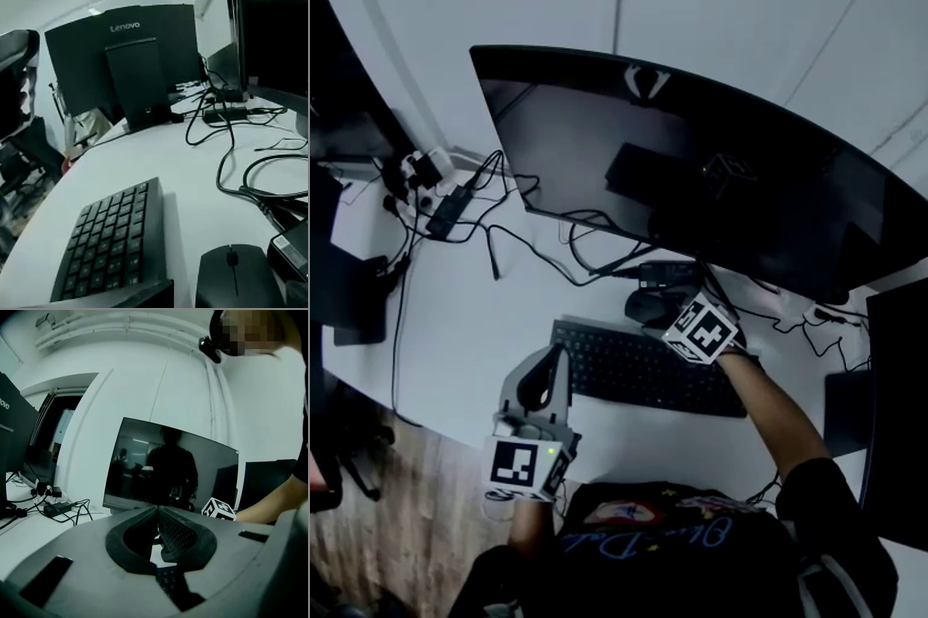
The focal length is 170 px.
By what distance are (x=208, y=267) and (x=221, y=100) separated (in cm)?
62.8

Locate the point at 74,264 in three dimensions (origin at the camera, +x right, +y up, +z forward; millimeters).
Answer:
(-93, -108, 167)

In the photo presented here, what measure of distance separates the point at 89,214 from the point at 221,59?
0.92m

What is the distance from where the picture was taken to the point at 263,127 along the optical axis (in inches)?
14.84

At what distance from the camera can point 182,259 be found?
144mm

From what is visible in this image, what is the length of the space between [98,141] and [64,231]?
482 mm

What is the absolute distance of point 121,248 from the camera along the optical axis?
0.507 feet

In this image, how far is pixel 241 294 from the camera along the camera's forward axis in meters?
0.07

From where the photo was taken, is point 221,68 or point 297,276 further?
point 221,68

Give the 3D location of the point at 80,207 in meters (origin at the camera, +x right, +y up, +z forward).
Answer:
(-0.136, -0.088, 0.312)

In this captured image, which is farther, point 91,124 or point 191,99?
point 91,124

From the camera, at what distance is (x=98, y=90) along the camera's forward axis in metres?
0.68

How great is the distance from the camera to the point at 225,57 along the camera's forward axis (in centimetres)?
75.0

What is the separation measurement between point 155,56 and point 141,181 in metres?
0.50

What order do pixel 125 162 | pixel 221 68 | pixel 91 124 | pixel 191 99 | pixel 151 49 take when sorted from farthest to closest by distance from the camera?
pixel 91 124 > pixel 191 99 > pixel 221 68 > pixel 151 49 > pixel 125 162

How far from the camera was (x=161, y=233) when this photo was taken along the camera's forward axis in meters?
0.17

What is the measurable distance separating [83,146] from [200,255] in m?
1.83

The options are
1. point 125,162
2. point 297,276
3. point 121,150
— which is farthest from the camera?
point 121,150

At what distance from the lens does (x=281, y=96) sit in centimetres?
15.9

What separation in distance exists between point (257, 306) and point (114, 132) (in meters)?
0.76

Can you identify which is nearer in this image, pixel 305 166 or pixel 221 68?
pixel 305 166

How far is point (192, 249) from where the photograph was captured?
5.89 inches

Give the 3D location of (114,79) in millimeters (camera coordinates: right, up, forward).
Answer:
(-142, 252, 618)
